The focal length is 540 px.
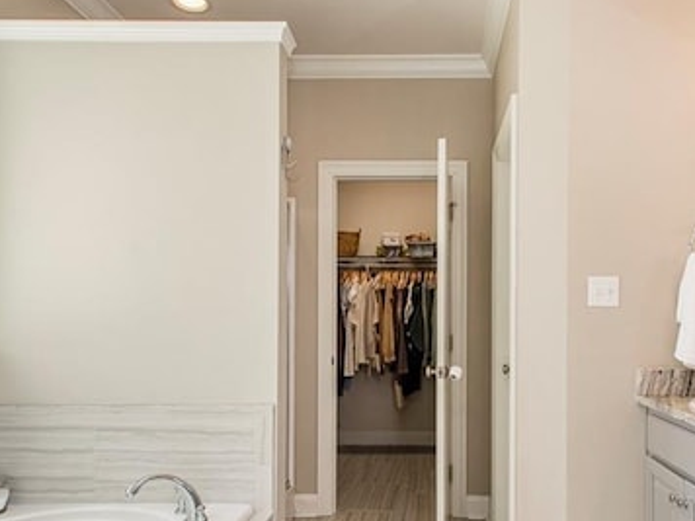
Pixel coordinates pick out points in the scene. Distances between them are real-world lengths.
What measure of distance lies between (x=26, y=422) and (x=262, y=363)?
0.91 meters

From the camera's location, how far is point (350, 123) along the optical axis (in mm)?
3331

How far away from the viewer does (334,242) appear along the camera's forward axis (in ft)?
10.8

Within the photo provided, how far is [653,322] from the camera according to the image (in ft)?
6.23

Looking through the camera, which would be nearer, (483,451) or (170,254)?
(170,254)

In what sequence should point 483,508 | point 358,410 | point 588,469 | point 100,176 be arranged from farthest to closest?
point 358,410
point 483,508
point 100,176
point 588,469

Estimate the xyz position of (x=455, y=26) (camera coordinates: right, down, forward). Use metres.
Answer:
(0.57, -1.19, 2.87)

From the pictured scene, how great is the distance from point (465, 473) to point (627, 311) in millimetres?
1568

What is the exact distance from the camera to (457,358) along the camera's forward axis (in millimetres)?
3063

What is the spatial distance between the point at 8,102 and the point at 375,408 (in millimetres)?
3638

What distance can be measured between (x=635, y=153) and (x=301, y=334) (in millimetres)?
2042

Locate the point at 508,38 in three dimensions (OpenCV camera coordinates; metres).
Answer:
(0.76, -1.02, 2.57)

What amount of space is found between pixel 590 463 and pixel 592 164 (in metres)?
1.12

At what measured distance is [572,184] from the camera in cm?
199

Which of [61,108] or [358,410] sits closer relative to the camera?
[61,108]

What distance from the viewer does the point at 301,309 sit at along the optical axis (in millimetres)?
3274

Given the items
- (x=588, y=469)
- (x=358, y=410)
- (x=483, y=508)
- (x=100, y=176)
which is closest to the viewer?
(x=588, y=469)

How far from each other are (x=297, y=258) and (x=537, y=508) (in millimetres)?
1943

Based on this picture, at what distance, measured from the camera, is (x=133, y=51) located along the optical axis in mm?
2241

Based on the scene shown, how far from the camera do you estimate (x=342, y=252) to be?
4.73 m

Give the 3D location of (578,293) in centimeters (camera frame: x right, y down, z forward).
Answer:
(87, 13, 195)

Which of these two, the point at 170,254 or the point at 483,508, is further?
the point at 483,508

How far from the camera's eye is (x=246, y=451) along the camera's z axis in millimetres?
2037
